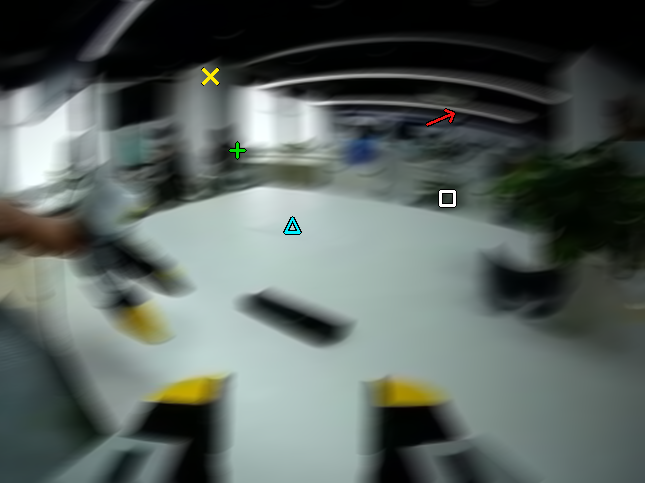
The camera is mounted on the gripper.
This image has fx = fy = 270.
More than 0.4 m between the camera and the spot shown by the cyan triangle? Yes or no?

Yes

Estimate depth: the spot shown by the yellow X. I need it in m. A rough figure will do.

About 3.1 m

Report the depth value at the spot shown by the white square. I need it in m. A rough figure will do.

About 2.6 m

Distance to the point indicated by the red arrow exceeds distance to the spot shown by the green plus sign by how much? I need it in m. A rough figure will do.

About 2.1 m

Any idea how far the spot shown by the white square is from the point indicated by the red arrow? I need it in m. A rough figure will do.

About 3.4 m

